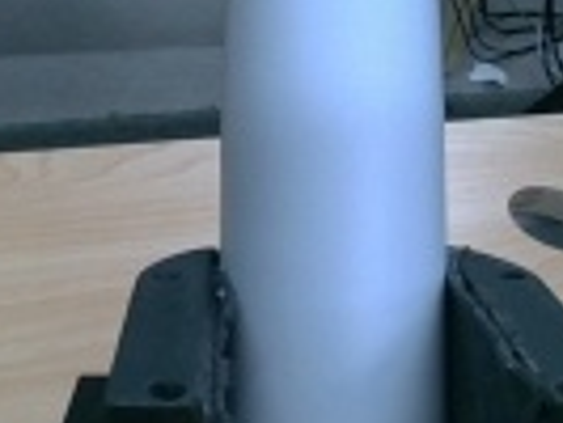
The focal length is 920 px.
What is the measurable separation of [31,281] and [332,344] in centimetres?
28.9

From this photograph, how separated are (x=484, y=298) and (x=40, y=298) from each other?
28.6 cm

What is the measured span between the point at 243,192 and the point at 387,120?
1.6 cm

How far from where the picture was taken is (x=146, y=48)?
1.639 m

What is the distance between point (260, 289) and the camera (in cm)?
9.3

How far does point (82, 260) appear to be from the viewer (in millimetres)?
374

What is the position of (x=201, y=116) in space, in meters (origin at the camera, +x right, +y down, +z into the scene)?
(-0.134, -0.153, 1.505)

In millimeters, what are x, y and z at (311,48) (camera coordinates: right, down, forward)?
(3, -16, 94)

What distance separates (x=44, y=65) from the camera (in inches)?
60.76

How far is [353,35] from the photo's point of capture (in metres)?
0.094

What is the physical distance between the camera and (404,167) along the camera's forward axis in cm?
9.5

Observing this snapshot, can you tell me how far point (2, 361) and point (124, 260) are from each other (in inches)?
2.87

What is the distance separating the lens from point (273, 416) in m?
0.091

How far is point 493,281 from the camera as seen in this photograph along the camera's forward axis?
9.6cm

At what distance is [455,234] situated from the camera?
1.408ft

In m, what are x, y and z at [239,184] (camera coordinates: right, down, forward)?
(-0.005, -0.003, 0.097)
